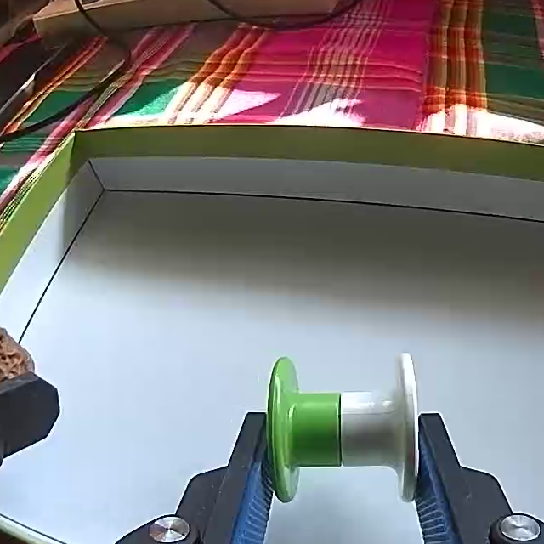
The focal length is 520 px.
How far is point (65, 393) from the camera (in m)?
0.156
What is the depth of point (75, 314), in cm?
17.4
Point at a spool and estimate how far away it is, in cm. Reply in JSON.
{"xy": [309, 427], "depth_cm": 10.5}
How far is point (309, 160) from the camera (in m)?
0.180
